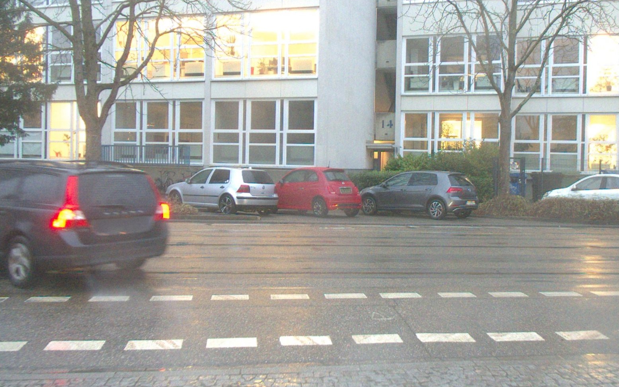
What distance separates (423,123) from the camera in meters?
38.2

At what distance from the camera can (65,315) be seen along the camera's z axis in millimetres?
7267

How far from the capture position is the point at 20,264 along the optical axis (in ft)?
27.2

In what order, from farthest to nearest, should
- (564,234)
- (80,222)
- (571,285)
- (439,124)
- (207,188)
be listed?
(439,124)
(207,188)
(564,234)
(571,285)
(80,222)

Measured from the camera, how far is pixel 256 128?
110 ft

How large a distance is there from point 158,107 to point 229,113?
5.87 metres

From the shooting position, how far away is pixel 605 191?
21.1 meters

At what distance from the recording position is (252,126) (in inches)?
1314

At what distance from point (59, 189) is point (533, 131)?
111ft

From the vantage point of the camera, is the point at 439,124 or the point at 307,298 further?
the point at 439,124

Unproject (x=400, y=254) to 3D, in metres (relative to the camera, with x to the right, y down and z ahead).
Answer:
(1.63, 1.05, 11.57)

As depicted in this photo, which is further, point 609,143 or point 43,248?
point 609,143

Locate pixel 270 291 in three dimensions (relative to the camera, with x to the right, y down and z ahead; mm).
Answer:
(-501, 1197, 8348)

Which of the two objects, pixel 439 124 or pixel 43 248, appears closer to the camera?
pixel 43 248

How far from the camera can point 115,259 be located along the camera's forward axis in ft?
26.1

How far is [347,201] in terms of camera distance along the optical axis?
1976 cm

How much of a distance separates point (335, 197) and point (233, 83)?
11.4m

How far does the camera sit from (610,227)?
18.3m

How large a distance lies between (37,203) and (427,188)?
14.1m

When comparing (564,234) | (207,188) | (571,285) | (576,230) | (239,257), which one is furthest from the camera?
(207,188)

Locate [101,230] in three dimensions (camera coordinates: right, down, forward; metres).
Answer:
(-2.50, 0.43, 7.90)

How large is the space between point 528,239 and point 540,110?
20217mm

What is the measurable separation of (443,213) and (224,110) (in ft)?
47.1
